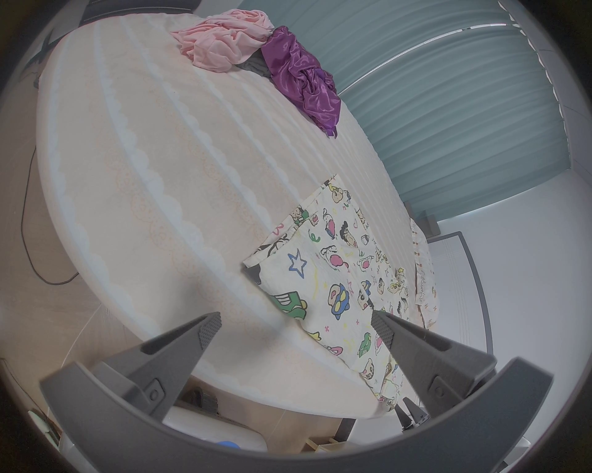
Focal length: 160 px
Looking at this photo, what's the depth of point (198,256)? Somewhere near 12.1 centimeters.
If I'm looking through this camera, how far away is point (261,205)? 18.3 centimeters from the camera.
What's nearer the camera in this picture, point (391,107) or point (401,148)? It looks like point (391,107) is nearer.
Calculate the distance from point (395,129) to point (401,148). About 18.2 centimeters.
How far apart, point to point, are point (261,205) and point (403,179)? Best guess: 170.6 centimeters.
